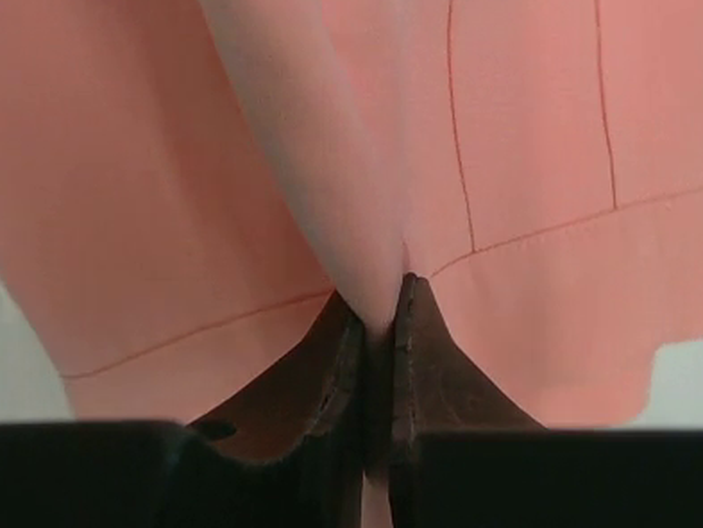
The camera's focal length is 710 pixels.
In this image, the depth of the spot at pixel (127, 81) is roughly 6.5 in.
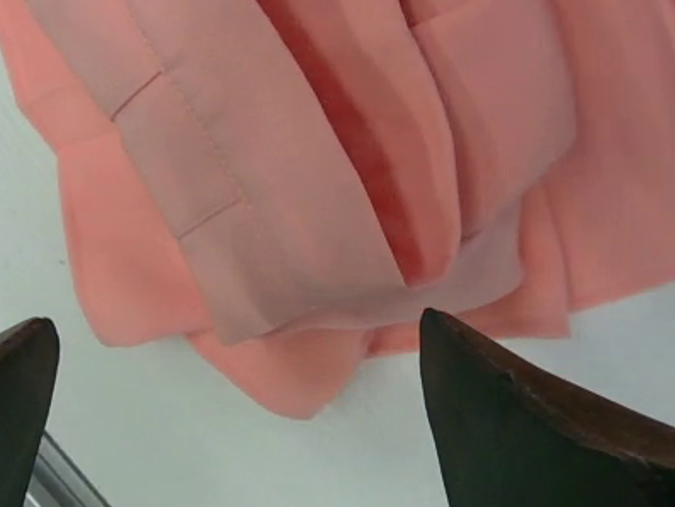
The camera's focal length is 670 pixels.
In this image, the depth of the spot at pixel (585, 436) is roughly 3.3 in.
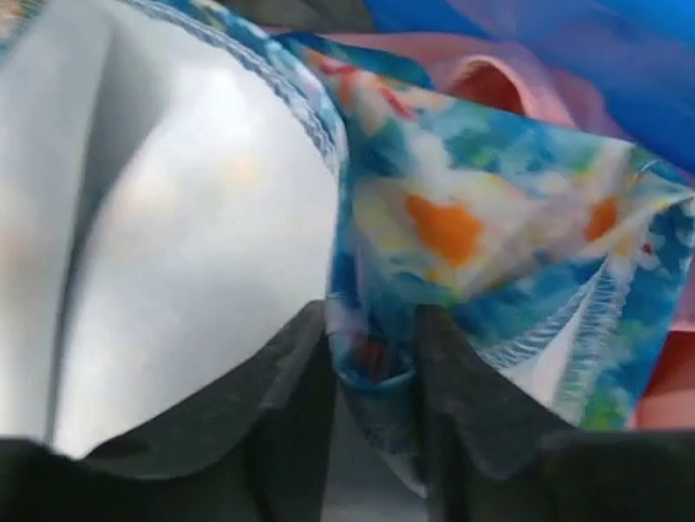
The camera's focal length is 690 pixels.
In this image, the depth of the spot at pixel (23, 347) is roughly 5.9 in.
